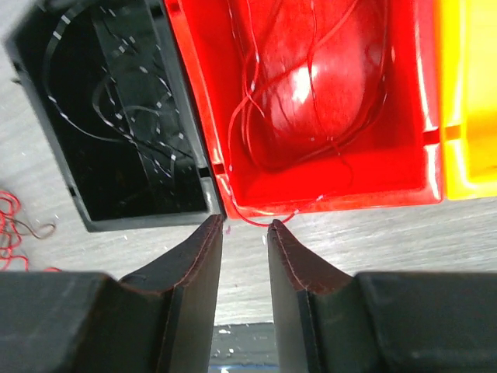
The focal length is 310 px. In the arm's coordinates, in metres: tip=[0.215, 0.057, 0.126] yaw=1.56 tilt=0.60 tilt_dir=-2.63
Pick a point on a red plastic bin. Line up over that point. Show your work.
Red plastic bin: pixel (380, 151)
Going straight down, the gripper lands at: (270, 188)
Gap right in the image ~ 0.066 m
Gap up in the image ~ 0.018 m
Image right, in the arm's axes = (cos(yaw), sin(yaw)) = (cos(1.56), sin(1.56)) = (0.011, 1.000)
Image up, in the arm's axes = (-sin(yaw), cos(yaw)) = (-1.000, 0.011)
Move = gap right * image right + gap up * image up = 0.066 * (0.011, 1.000) + 0.018 * (-1.000, 0.011) = (-0.017, 0.066) m
New position = tip + move = (0.215, 0.057) + (-0.017, 0.066) = (0.198, 0.123) m
Distance to move = sqrt((-0.017)**2 + 0.066**2) = 0.068 m
Already lined up (within 0.02 m)? 0.068 >= 0.02, so no
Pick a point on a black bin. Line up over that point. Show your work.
Black bin: pixel (97, 62)
Going straight down, the gripper lands at: (270, 188)
Gap right in the image ~ -0.157 m
Gap up in the image ~ 0.075 m
Image right, in the arm's axes = (cos(yaw), sin(yaw)) = (cos(1.56), sin(1.56)) = (0.011, 1.000)
Image up, in the arm's axes = (-sin(yaw), cos(yaw)) = (-1.000, 0.011)
Move = gap right * image right + gap up * image up = -0.157 * (0.011, 1.000) + 0.075 * (-1.000, 0.011) = (-0.077, -0.156) m
New position = tip + move = (0.215, 0.057) + (-0.077, -0.156) = (0.138, -0.099) m
Distance to move = sqrt((-0.077)**2 + (-0.156)**2) = 0.174 m
Already lined up (within 0.02 m)? 0.174 >= 0.02, so no
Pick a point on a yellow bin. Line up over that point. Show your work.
Yellow bin: pixel (467, 26)
Going straight down, the gripper lands at: (270, 188)
Gap right in the image ~ 0.085 m
Gap up in the image ~ 0.089 m
Image right, in the arm's axes = (cos(yaw), sin(yaw)) = (cos(1.56), sin(1.56)) = (0.011, 1.000)
Image up, in the arm's axes = (-sin(yaw), cos(yaw)) = (-1.000, 0.011)
Move = gap right * image right + gap up * image up = 0.085 * (0.011, 1.000) + 0.089 * (-1.000, 0.011) = (-0.088, 0.086) m
New position = tip + move = (0.215, 0.057) + (-0.088, 0.086) = (0.127, 0.143) m
Distance to move = sqrt((-0.088)**2 + 0.086**2) = 0.123 m
Already lined up (within 0.02 m)? 0.123 >= 0.02, so no
